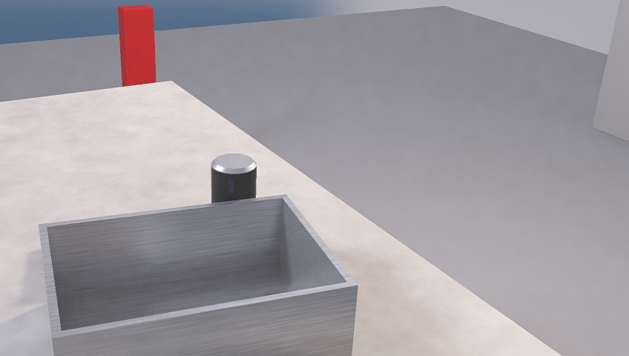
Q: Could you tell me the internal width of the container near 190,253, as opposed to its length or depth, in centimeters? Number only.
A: 19
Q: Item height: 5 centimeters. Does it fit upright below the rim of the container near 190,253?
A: yes
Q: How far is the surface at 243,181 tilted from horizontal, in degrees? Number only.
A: 90
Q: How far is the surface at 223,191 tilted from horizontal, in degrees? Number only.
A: 90
